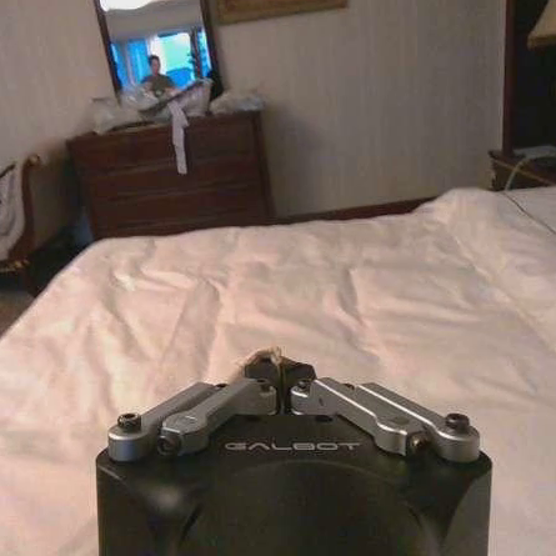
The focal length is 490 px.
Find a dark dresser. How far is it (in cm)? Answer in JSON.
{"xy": [136, 194], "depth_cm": 301.7}
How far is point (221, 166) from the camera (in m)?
2.93
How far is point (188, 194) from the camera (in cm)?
299.7
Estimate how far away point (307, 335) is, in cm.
88.6
